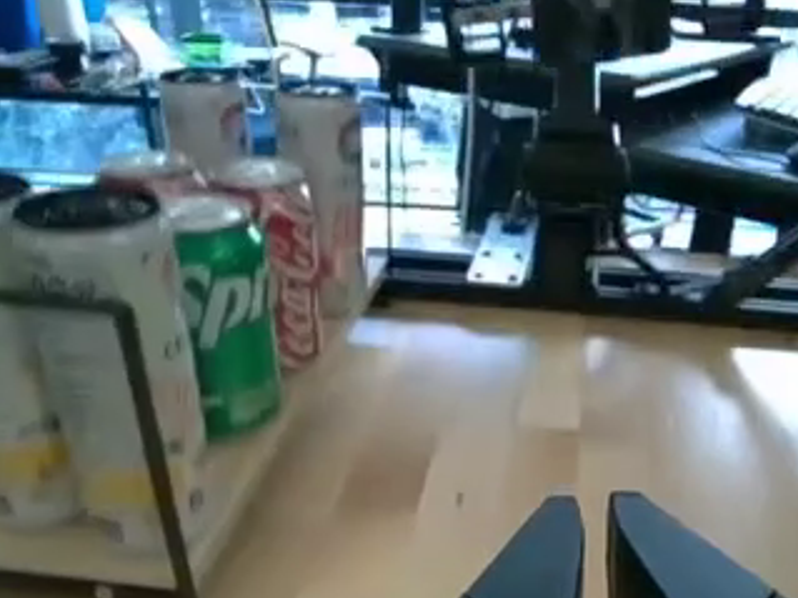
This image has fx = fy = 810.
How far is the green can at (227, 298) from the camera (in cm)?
42.9
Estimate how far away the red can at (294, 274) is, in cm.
50.3
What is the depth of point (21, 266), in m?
0.30
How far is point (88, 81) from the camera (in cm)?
190.4
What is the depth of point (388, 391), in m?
0.59
